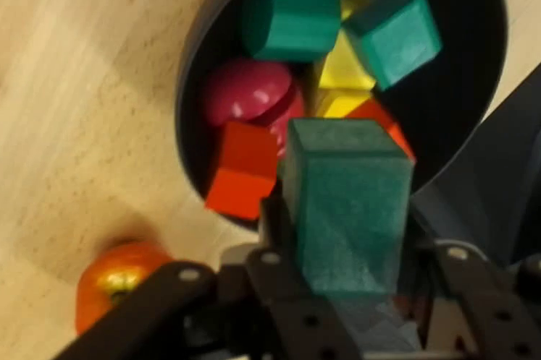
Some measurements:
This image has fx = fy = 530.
[INFO] the green block at (350,197) maximum length: 5.4 centimetres
[INFO] the green block at (350,197) grasp width: 3.2 centimetres
[INFO] sensor-to-bowl at (463,103) distance: 29.1 centimetres
